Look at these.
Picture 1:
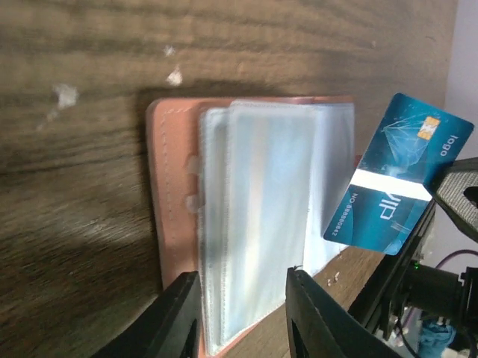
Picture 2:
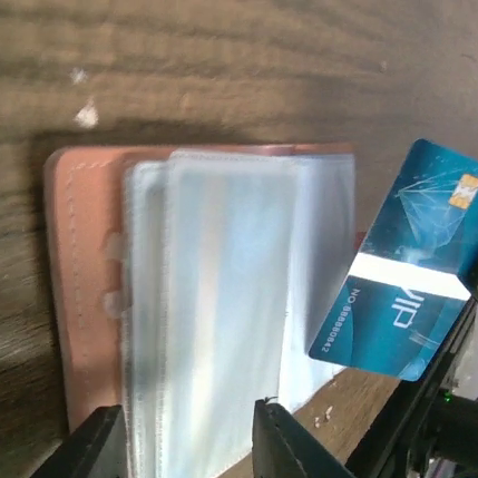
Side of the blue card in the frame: right.
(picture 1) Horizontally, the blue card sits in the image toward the right.
